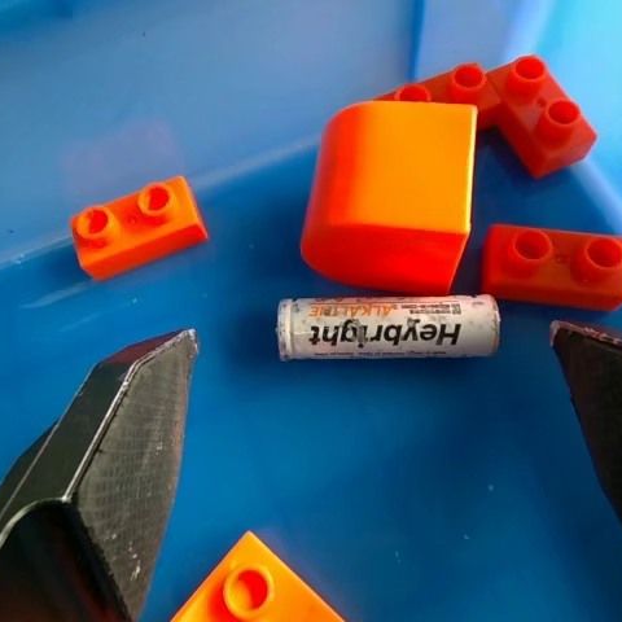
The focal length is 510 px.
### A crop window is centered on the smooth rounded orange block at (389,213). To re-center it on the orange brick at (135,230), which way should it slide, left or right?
left

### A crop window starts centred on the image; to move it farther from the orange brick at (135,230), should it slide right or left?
right

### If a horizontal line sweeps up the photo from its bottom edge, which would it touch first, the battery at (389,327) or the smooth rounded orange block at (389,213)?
the battery

